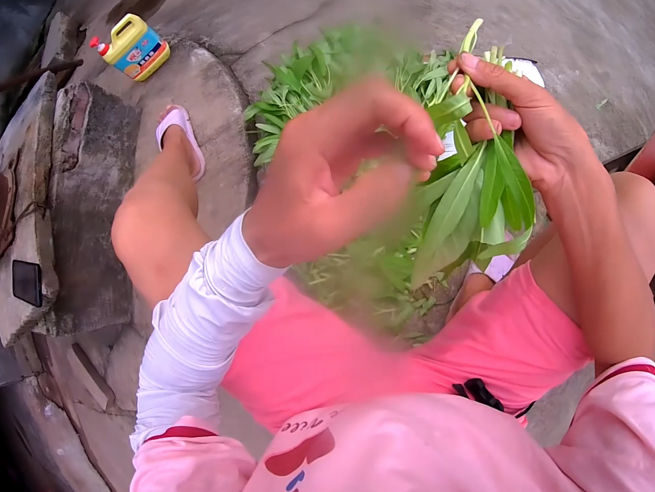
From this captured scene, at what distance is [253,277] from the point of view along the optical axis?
0.628 feet

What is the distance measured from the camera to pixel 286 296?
385 mm

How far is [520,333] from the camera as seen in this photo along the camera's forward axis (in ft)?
0.961

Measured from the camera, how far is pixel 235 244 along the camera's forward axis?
0.603ft

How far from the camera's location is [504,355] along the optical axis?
1.000 feet

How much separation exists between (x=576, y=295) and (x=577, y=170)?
0.419 ft

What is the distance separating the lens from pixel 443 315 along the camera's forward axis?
1.997 feet

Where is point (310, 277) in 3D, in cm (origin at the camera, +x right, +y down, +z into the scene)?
(-3.6, 6.5, 65.2)

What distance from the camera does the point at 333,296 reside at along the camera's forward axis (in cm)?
65.2

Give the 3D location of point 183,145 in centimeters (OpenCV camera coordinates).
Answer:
(-31.0, -21.0, 58.6)

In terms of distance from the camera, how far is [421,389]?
344mm

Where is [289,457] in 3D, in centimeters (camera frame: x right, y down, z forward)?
(-4.2, 19.4, 24.1)

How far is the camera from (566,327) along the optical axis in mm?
255

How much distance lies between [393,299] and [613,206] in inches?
19.65

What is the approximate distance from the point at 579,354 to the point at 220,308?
1.210 feet
